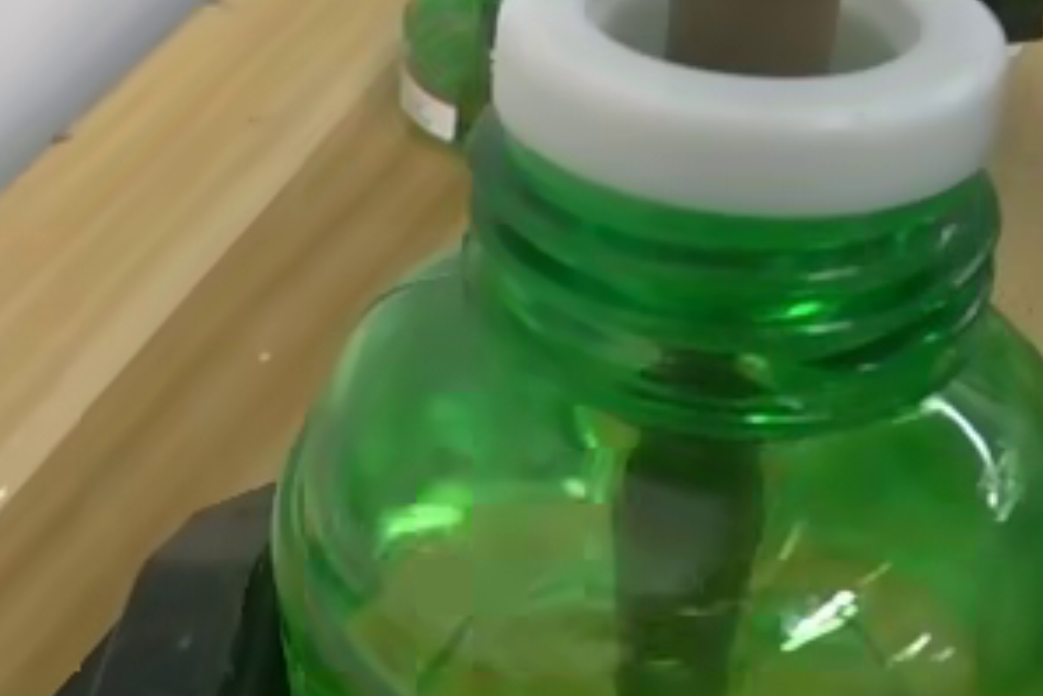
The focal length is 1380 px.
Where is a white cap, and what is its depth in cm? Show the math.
Pixel: (883, 131)
Opposite edges: (494, 55), (1000, 99)
Apparent size = √((1000 - 494)² + (99 - 55)²) = 508 px
Real size ≈ 2.3 cm
Depth = focal length · real size / apparent size = 1380 · 2.3 / 508 = 6.2 cm
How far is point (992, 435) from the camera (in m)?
0.068
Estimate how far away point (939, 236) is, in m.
0.062
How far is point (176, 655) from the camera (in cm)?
6.9
